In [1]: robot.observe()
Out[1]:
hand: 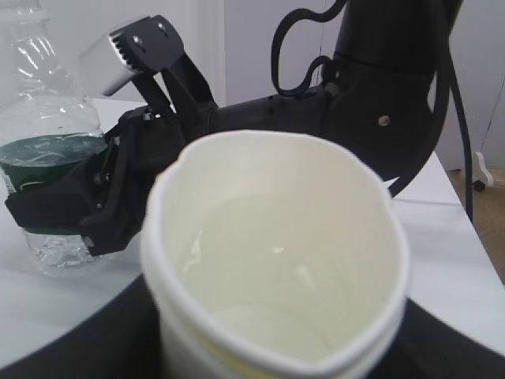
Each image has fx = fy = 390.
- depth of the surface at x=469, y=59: 145.8 cm
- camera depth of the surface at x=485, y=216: 152.3 cm
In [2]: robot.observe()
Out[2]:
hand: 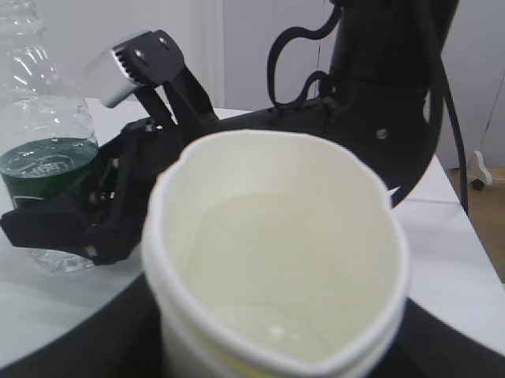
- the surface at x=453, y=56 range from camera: 145.2 cm
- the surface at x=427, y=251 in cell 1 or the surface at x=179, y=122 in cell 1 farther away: The surface at x=427, y=251 in cell 1
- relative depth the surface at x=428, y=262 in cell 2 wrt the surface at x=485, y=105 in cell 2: -126.7 cm
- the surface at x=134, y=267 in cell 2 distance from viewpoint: 28.3 cm
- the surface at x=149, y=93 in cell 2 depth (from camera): 21.4 cm
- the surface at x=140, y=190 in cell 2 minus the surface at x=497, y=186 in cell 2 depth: -147.8 cm
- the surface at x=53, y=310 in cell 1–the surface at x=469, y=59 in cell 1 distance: 161.6 cm
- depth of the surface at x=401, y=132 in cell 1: 22.1 cm
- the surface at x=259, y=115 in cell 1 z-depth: 22.8 cm
